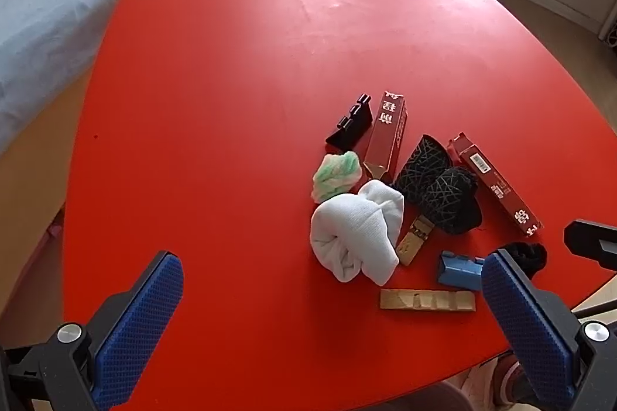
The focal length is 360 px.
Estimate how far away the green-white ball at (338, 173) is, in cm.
22.8
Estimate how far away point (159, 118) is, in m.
0.256
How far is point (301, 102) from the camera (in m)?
0.283
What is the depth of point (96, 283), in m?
0.171
